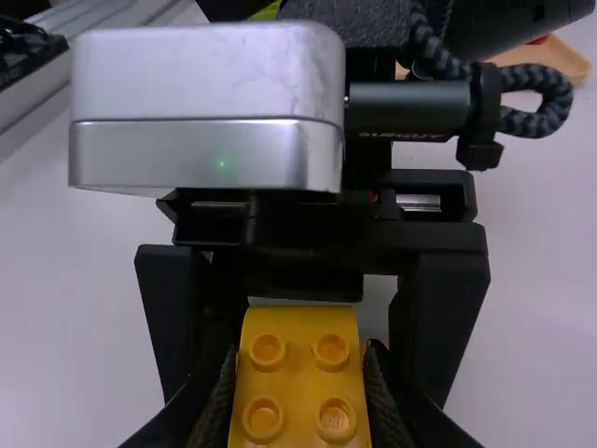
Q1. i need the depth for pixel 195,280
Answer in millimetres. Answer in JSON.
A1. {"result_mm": 105}

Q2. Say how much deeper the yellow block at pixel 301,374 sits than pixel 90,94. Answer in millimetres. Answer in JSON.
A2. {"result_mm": 34}

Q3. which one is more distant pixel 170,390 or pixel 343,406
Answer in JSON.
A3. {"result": "pixel 170,390"}

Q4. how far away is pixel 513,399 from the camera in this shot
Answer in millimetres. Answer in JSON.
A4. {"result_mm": 141}

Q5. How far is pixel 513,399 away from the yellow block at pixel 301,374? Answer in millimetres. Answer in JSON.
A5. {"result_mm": 103}

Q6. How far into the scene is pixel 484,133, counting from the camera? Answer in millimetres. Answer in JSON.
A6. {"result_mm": 67}

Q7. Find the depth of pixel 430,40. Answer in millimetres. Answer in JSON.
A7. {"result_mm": 65}

